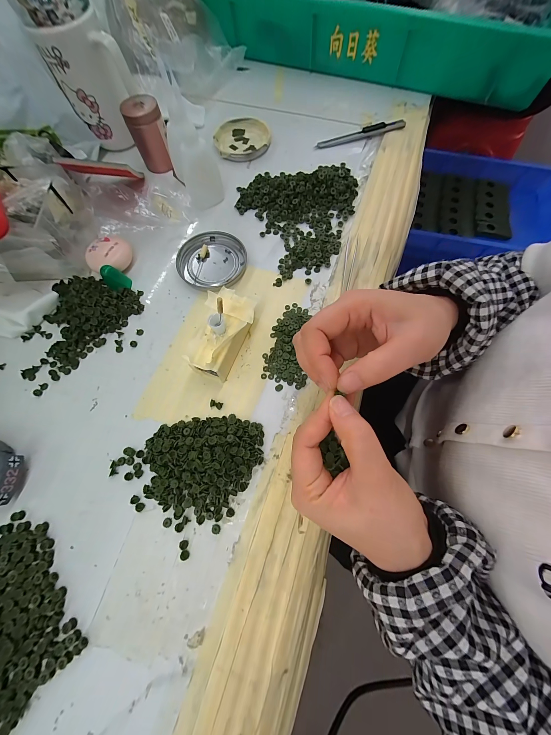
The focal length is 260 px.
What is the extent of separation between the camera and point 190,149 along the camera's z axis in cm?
27.4

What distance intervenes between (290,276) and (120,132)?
320 millimetres

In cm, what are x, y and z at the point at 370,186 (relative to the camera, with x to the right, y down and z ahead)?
(12.0, -23.1, 32.5)

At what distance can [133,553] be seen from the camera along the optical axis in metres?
0.21

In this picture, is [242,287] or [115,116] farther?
[115,116]

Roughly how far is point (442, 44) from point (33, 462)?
689mm

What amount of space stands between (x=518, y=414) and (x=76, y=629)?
360 millimetres

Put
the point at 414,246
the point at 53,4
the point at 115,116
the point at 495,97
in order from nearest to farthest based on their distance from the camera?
the point at 53,4, the point at 115,116, the point at 495,97, the point at 414,246

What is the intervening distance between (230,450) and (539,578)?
204 mm

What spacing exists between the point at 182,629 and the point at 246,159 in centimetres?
51.7

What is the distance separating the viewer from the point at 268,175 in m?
0.34

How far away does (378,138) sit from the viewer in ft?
1.19

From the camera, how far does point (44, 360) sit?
0.867 feet

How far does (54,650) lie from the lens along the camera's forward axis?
7.29 inches

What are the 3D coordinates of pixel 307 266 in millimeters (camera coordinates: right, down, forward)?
(37, -117, 295)

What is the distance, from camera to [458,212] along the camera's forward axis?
2.647ft

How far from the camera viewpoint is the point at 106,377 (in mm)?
260

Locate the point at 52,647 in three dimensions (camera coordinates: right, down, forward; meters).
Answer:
(-0.162, 0.204, 0.186)

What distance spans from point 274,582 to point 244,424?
0.12 metres

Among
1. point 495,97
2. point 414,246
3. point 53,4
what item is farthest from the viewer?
point 414,246

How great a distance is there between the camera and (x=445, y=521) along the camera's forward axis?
0.564ft

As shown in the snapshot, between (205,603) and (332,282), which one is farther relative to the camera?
(332,282)

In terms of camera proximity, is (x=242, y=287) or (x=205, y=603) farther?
(x=242, y=287)
